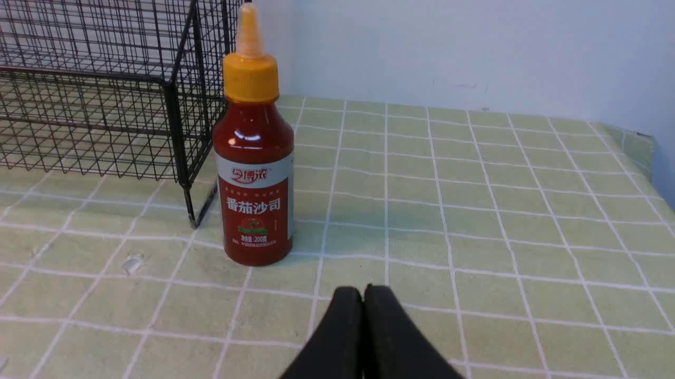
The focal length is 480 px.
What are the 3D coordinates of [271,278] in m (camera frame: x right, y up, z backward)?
(-0.046, -0.059, -0.333)

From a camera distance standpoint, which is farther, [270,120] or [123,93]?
[123,93]

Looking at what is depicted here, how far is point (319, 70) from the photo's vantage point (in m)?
0.58

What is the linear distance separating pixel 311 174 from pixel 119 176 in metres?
0.17

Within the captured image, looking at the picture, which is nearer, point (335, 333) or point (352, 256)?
point (335, 333)

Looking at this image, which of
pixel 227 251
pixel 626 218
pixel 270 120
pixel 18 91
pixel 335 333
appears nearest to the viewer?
pixel 335 333

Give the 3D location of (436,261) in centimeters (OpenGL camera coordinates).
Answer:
(7.6, -5.1, -36.5)

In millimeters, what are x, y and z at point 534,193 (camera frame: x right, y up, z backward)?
(189, 1, -459)

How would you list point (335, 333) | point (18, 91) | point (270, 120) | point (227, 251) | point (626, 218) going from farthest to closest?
point (18, 91)
point (626, 218)
point (227, 251)
point (270, 120)
point (335, 333)

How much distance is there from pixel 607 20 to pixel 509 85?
12.0 cm

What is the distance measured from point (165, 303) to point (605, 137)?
527 millimetres

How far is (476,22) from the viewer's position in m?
0.54

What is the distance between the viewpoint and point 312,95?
0.60m

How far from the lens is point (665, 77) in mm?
571

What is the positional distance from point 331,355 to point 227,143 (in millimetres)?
222

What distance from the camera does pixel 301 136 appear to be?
50.8cm

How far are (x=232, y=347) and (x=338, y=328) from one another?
211 millimetres

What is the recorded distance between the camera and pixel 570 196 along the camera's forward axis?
1.510 ft

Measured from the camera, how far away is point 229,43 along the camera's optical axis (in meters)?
0.50

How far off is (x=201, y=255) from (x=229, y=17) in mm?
274

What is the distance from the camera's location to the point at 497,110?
60.3cm

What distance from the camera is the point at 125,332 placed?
28.6 cm

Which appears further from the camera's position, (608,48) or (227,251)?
(608,48)
